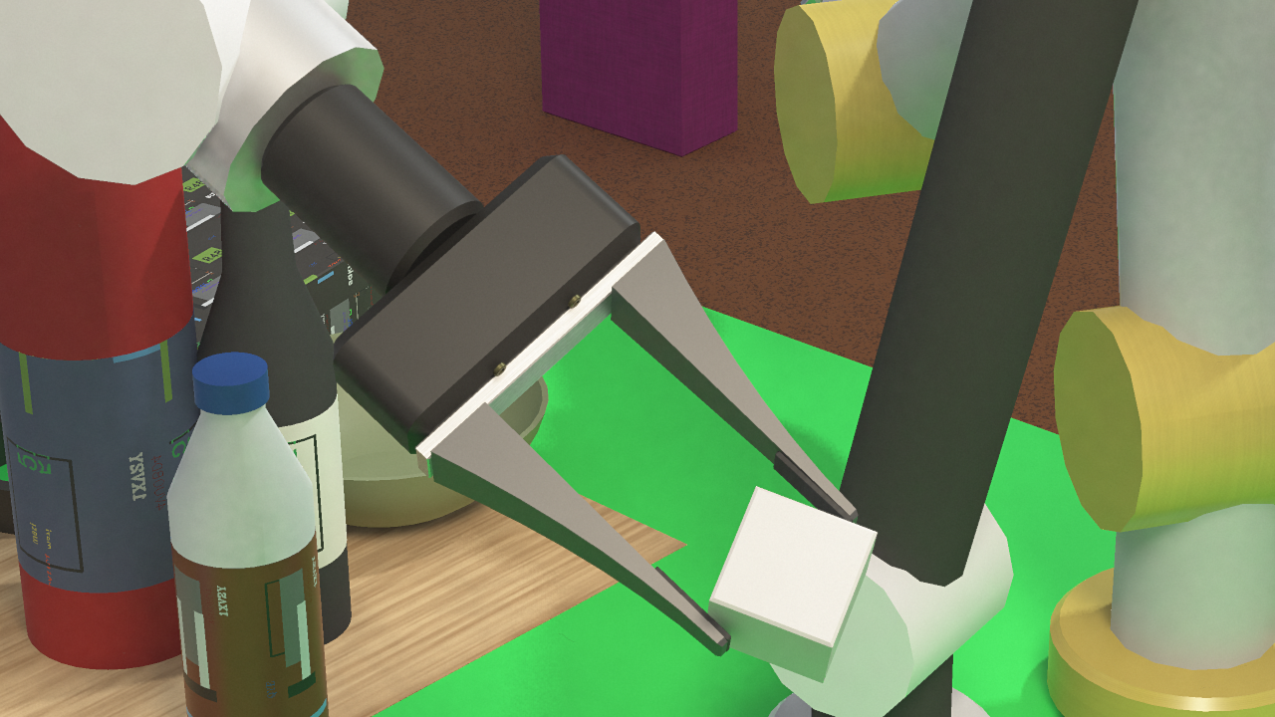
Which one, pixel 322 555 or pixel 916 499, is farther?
pixel 322 555

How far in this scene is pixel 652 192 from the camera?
3903 millimetres

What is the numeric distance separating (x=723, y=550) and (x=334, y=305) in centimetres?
27.1

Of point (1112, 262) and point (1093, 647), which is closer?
point (1093, 647)

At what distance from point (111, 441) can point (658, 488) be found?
30.7 centimetres

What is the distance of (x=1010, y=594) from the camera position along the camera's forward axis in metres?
1.47

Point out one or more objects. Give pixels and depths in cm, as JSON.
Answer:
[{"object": "cube", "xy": [791, 583], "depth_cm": 99.0}]

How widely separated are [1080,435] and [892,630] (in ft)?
0.51

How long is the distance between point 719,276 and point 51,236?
238.6 centimetres

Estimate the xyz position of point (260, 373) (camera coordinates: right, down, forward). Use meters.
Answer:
(-0.150, 0.006, 1.267)

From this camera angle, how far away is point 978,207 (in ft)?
3.75

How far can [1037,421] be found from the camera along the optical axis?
3353 mm

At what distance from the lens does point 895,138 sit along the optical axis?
1442mm

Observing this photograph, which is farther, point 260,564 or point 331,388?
point 331,388

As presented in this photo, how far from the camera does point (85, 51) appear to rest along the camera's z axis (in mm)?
1045

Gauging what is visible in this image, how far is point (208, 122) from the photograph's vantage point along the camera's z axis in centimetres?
104.0

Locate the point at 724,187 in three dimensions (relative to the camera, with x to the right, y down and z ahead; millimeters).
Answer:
(107, -210, 3913)

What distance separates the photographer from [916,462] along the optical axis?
120.5 cm
